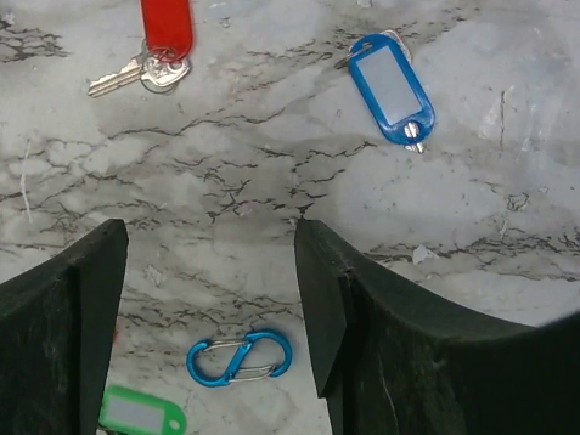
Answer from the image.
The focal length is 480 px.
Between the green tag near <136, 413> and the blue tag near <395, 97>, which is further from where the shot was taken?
the green tag
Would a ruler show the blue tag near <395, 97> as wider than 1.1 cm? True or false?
true
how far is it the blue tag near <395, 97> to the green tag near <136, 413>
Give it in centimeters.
19.6 cm
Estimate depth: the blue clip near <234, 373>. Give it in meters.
0.223 m
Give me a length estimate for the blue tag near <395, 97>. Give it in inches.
1.9 in
